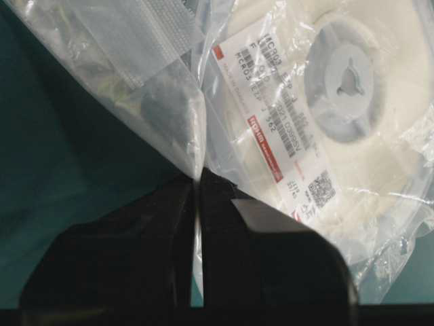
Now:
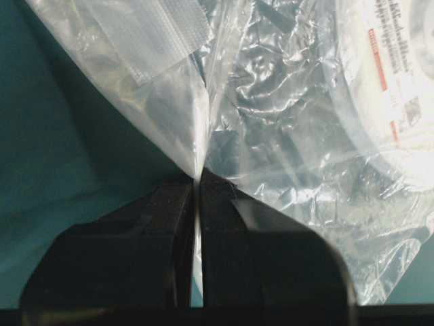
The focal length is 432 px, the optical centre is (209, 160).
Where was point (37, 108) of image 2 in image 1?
[28, 115]
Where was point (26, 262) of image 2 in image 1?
[21, 261]
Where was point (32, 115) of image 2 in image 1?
[23, 121]
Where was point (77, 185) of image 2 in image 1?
[68, 187]
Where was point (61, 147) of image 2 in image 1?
[51, 151]
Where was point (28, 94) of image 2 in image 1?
[18, 101]
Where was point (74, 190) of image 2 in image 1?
[65, 191]
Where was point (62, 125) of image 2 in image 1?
[51, 130]
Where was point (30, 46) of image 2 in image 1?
[20, 57]
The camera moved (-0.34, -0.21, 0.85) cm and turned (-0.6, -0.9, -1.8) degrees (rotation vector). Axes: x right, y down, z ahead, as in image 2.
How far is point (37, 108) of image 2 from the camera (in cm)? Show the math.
In image 1: (28, 115)
Lens distortion: small
Corrected for the turn = (28, 115) rotated by (0.6, 0.9, 1.8) degrees = (37, 105)
Parallax in y = 105 − 108 = -3 px, too small to triangulate
Depth ≈ 12.9 cm
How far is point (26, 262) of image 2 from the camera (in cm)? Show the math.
In image 1: (21, 261)
Lens distortion: small
Corrected for the turn = (21, 261) rotated by (0.6, 0.9, 1.8) degrees = (26, 250)
Parallax in y = 250 − 262 = -12 px
Pixels from centre = 250 − 160 = 90 px
Depth = (focal length × move down − pixels from centre × move ahead) ÷ parallax = (432 × (-0.21) − 90 × 0.85) ÷ (-12) = (-90.72 − 76.5) ÷ (-12) = -167.22 ÷ (-12) = 13.9 cm
